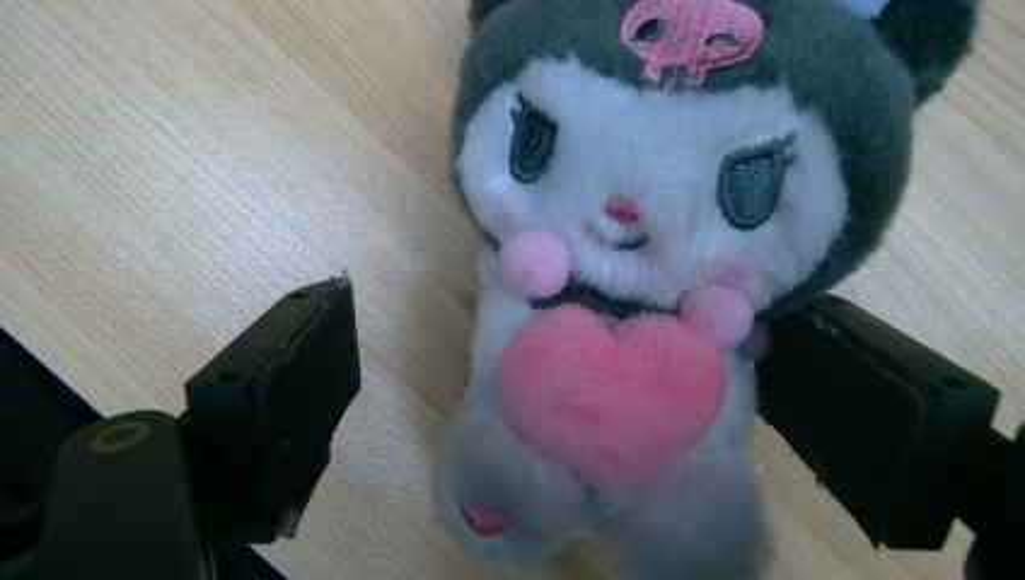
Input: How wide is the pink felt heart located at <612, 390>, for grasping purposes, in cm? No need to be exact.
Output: 3 cm
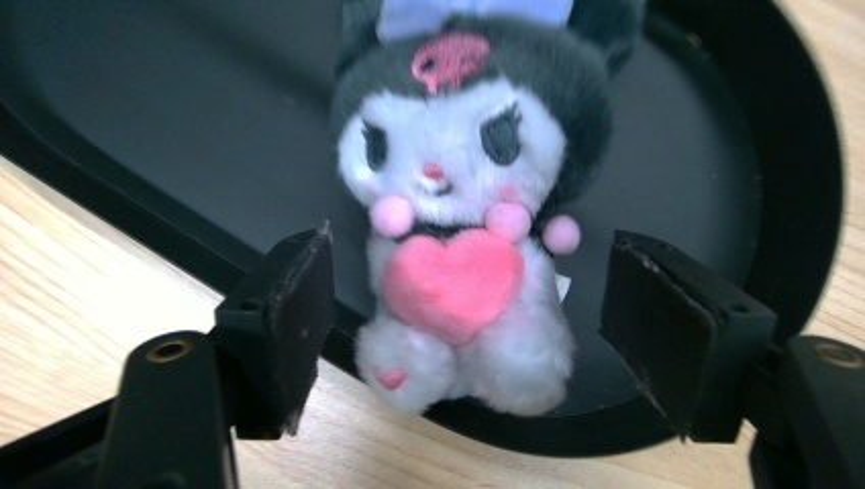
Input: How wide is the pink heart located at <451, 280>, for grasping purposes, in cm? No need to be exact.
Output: 3 cm
